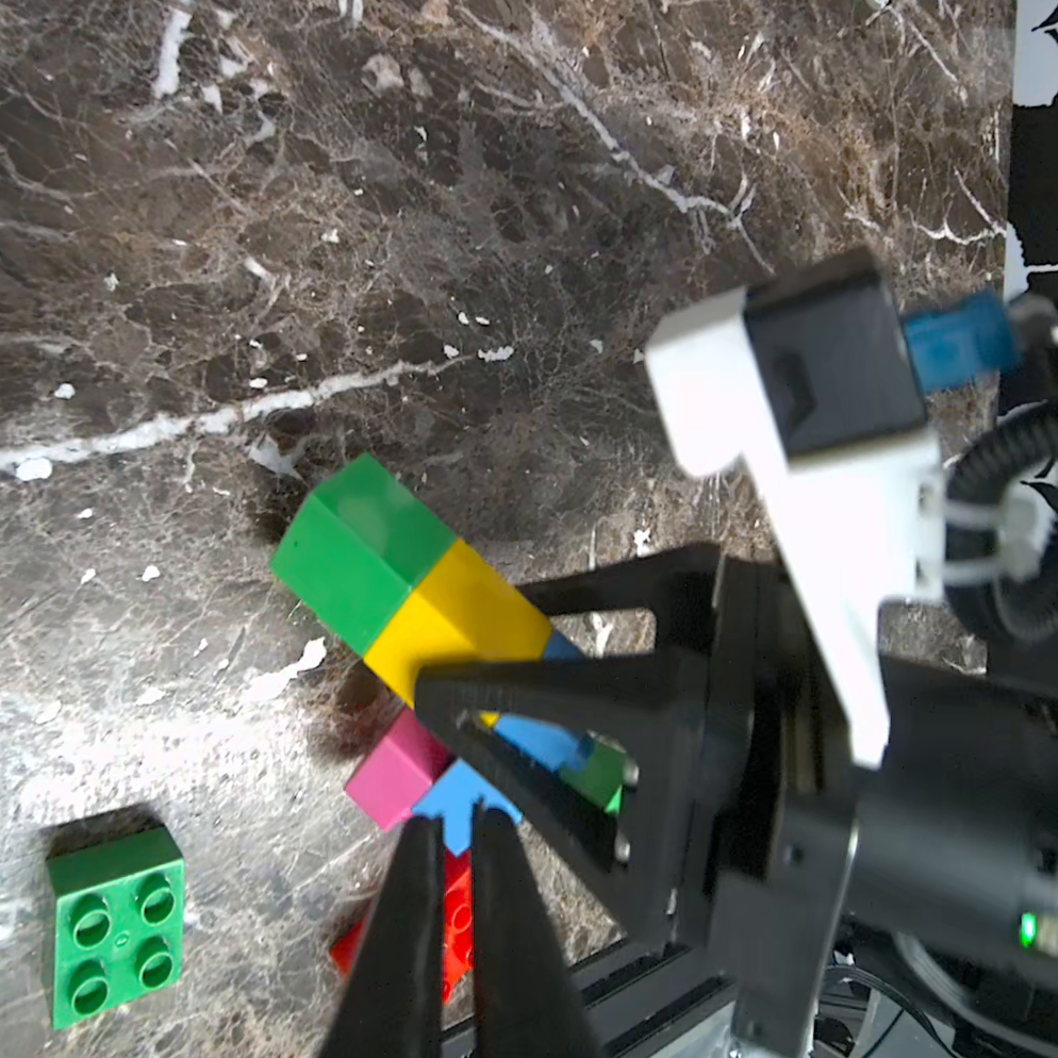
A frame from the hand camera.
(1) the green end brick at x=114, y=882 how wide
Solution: Around 0.031 meters across.
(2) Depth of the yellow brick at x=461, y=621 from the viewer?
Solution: Roughly 0.181 meters from the viewpoint.
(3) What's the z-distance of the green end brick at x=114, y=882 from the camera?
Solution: Maybe 0.186 meters.
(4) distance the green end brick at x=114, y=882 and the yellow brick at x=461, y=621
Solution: Roughly 0.111 meters.
